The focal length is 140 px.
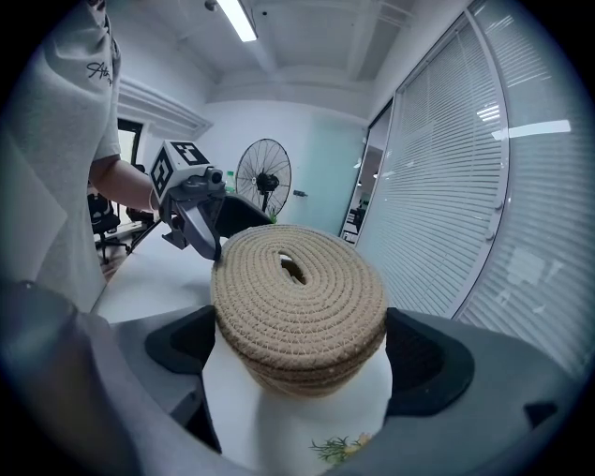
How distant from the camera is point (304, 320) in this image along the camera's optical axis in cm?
8.0

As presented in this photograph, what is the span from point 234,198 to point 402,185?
102.0 centimetres

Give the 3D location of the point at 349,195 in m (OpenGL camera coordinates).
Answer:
(0.835, 0.682, -2.135)

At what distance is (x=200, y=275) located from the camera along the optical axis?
0.849 ft

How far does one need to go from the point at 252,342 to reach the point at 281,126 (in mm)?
2625

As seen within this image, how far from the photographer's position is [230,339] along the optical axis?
0.07 m

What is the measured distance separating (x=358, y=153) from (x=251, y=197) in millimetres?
1770

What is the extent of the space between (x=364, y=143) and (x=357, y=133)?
7.65 inches

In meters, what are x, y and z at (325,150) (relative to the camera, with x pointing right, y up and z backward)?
(0.431, 1.354, -1.969)

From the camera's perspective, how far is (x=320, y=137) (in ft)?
6.29

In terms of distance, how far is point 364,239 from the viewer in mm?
1240

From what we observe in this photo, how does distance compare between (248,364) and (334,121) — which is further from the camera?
(334,121)

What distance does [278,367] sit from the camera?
0.06 metres

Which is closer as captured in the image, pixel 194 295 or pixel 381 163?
pixel 194 295

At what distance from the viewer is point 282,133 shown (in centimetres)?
196.1

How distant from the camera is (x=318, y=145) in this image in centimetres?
196.0

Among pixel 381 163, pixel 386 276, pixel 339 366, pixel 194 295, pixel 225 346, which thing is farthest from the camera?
pixel 381 163

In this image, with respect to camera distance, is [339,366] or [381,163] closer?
[339,366]

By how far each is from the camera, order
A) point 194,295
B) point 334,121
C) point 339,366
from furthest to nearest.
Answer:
point 334,121, point 194,295, point 339,366

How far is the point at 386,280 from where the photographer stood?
0.75 meters

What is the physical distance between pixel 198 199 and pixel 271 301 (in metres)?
0.17

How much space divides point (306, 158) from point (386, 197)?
4.906 ft

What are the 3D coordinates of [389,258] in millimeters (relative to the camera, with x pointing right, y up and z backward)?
(573, -125, -790)
